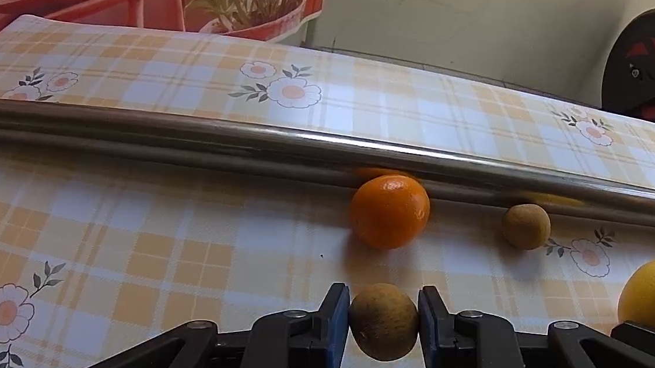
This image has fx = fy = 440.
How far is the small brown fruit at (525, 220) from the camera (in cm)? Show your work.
Physical size ≈ 2.5 cm
Edges: (525, 204), (525, 250)
Apparent size = 250 − 204 = 46 px
Depth = focal length × physical size / apparent size = 440 × 2.5 / 46 = 23.9 cm
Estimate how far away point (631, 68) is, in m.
1.113
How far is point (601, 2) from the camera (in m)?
1.221
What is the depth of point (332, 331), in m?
0.105
